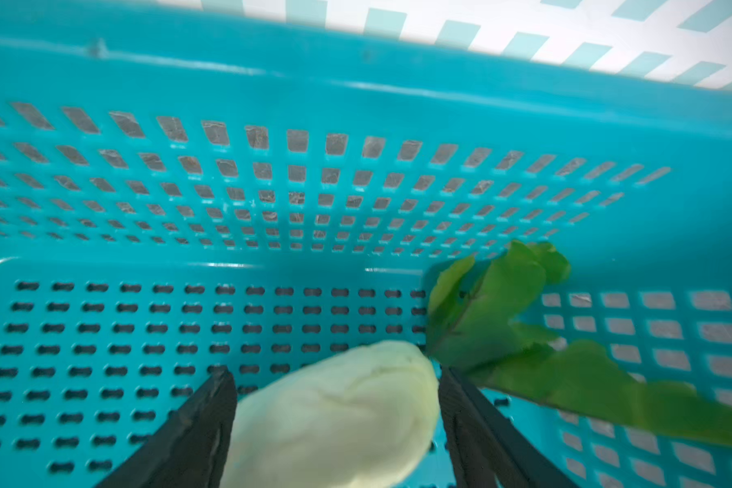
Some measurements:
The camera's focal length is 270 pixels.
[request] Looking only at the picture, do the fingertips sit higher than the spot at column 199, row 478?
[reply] yes
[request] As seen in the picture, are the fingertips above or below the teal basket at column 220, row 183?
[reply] below
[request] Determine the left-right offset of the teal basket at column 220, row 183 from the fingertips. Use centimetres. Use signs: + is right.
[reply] -3.7
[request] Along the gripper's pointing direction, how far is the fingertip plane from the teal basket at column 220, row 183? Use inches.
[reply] 1.0
